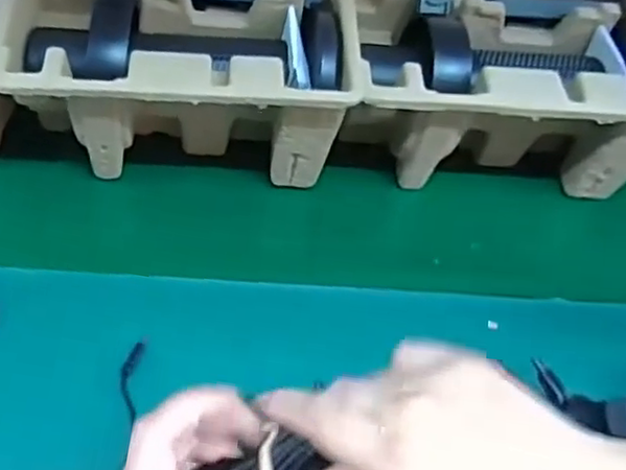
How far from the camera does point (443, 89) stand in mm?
466

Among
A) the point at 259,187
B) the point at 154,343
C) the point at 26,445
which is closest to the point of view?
the point at 26,445

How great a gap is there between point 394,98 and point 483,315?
0.16 m

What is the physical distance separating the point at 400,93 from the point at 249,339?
0.642ft

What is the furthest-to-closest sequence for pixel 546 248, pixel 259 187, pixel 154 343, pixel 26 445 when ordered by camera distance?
pixel 546 248
pixel 259 187
pixel 154 343
pixel 26 445

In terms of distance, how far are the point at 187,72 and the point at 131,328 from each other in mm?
175

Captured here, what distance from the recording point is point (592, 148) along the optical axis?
50.5cm

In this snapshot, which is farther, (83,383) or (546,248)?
(546,248)

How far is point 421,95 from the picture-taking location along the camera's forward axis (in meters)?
0.43

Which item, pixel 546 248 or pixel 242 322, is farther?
pixel 546 248

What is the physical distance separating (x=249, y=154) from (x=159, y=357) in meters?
0.16

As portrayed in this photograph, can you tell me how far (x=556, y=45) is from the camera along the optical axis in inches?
20.47

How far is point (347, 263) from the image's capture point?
0.57 metres

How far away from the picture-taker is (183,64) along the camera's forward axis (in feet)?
1.35

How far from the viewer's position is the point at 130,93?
39.7 cm

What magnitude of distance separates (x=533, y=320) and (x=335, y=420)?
0.25m

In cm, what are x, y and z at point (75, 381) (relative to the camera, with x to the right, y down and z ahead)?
(-15.1, 9.3, 44.0)

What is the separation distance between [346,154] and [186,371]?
19.9cm

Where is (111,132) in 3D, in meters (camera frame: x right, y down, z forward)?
(-0.130, -0.066, 0.435)

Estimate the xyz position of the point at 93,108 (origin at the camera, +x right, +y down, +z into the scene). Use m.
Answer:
(-0.135, -0.078, 0.414)

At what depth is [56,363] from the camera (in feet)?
1.43

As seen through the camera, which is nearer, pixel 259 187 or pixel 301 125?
pixel 301 125

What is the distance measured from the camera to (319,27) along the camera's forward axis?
1.487ft
